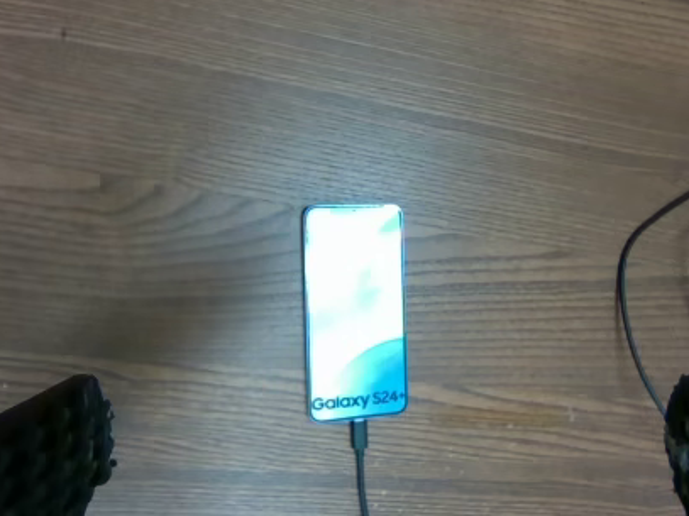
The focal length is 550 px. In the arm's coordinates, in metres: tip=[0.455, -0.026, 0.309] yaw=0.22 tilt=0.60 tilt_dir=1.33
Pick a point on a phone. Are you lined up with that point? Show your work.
Phone: at (354, 234)
Spot straight below the gripper: (242, 288)
Gap right in the image ≈ 0.080 m
Gap up in the image ≈ 0.041 m
Image right, in the arm's axes = (cos(yaw), sin(yaw)) = (cos(0.22), sin(0.22)) = (0.976, 0.218)
Image up, in the arm's axes = (-sin(yaw), cos(yaw)) = (-0.218, 0.976)
Move = gap right * image right + gap up * image up = 0.080 * (0.976, 0.218) + 0.041 * (-0.218, 0.976) = (0.069, 0.057) m
Target = tip + move = (0.455, -0.026) + (0.069, 0.057) = (0.524, 0.031) m
Distance to move = sqrt(0.069^2 + 0.057^2) = 0.089 m
Lined up (within 0.02 m)? 0.089 >= 0.02, so no
